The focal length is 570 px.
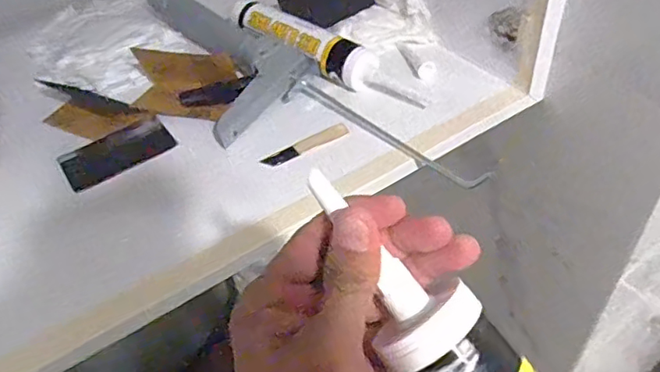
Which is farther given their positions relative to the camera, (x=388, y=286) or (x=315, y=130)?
(x=315, y=130)

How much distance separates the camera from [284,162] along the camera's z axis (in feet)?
1.944

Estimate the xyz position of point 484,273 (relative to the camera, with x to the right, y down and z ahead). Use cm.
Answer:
(26.6, 14.9, 97.5)

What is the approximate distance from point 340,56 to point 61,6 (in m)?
0.461

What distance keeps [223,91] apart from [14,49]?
0.328m

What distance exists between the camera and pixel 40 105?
0.675 metres

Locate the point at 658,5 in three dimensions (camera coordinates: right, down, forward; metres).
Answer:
(0.300, -0.164, 0.518)

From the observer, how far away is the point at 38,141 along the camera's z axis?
632 millimetres

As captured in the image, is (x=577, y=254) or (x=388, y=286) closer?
(x=388, y=286)

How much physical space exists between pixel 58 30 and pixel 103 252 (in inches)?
16.86

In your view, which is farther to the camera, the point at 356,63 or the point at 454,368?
the point at 356,63

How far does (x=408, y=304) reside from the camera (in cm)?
24.3

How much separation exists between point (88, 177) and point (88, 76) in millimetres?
184

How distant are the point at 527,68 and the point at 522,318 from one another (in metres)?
0.502

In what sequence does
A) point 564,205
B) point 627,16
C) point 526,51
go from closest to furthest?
1. point 627,16
2. point 526,51
3. point 564,205

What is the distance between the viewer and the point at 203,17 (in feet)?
2.407

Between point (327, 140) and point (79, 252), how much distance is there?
0.268 meters

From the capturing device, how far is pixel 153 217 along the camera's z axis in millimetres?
543

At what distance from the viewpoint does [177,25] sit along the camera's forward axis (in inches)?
30.10

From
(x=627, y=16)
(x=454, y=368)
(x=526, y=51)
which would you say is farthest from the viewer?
(x=526, y=51)

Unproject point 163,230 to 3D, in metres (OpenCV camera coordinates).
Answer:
(-0.157, 0.042, 0.535)

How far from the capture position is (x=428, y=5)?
71.5cm

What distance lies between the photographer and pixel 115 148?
62.4 cm
